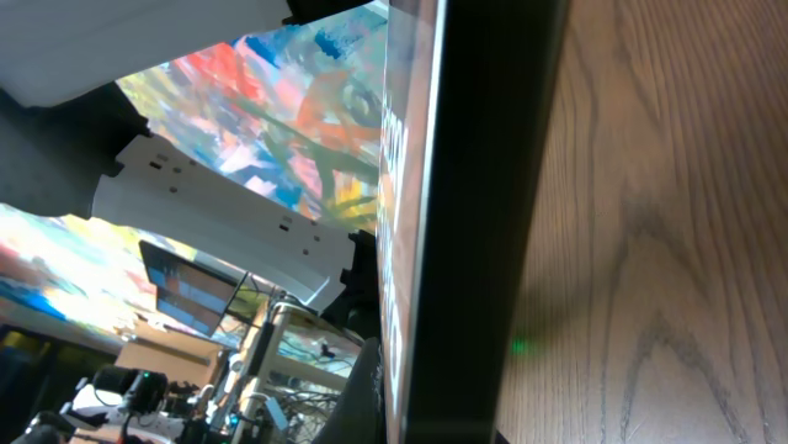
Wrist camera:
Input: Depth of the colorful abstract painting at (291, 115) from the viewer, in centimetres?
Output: 103.2 cm
